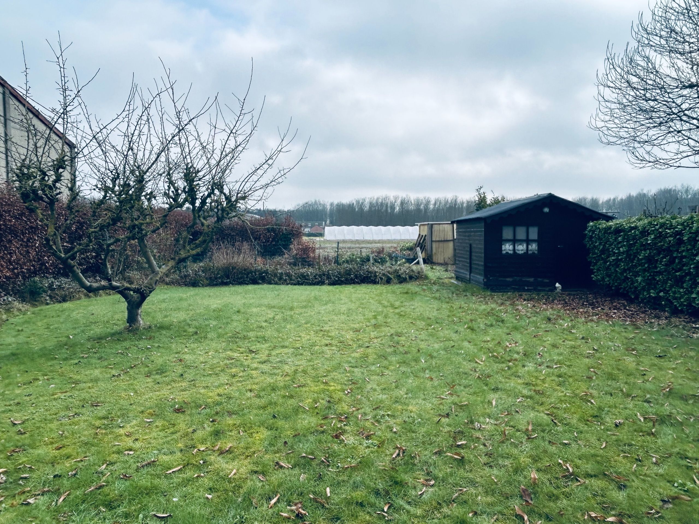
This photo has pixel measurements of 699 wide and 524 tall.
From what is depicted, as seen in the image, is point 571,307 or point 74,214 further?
point 571,307

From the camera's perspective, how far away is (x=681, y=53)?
1016 centimetres

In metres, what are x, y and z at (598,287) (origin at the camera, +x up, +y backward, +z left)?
(-0.80, -12.86, -7.79)

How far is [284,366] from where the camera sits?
6008 mm

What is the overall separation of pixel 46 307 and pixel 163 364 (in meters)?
6.75

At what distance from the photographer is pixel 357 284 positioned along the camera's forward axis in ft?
48.9

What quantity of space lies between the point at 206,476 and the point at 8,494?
1.43 m

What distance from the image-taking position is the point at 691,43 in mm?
9945

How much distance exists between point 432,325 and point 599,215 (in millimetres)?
7895

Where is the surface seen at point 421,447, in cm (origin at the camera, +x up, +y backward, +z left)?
(-172, -380, -67)

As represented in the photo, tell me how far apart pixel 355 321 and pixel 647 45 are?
10.6 meters

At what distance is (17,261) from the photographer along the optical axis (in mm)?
11406

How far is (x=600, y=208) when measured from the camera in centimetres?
4466

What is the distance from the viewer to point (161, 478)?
10.9 ft

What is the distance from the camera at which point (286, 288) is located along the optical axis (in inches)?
544

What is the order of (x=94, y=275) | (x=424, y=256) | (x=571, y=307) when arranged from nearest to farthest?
1. (x=571, y=307)
2. (x=94, y=275)
3. (x=424, y=256)

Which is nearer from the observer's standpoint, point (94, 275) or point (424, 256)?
point (94, 275)

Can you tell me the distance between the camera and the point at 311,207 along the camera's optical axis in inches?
2119

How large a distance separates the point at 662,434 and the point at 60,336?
9.19m

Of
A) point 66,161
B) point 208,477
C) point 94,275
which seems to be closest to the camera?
point 208,477

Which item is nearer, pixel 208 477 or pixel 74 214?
pixel 208 477

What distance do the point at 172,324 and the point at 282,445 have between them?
551cm

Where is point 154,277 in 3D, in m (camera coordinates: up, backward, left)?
(-0.30, -7.98, 3.78)
